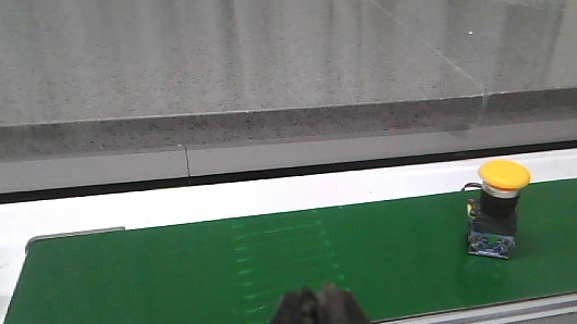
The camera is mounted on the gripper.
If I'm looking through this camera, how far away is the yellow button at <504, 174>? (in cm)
~42.8 centimetres
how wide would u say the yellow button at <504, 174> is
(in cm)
~3.8 centimetres
